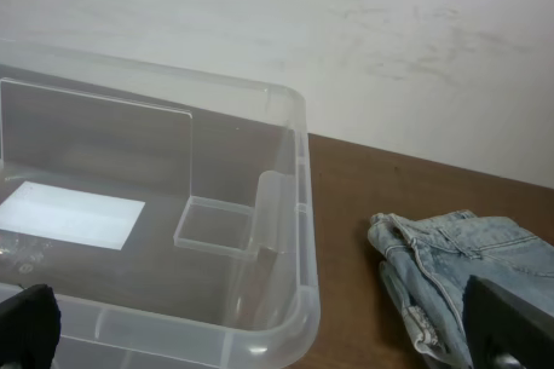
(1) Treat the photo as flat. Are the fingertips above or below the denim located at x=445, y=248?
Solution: below
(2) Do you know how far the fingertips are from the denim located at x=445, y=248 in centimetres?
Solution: 31.9 cm
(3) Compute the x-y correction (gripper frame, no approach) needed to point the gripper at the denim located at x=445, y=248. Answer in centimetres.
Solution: right by 18.1 cm and down by 14.7 cm
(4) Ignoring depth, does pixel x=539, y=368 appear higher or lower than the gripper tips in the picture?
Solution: lower
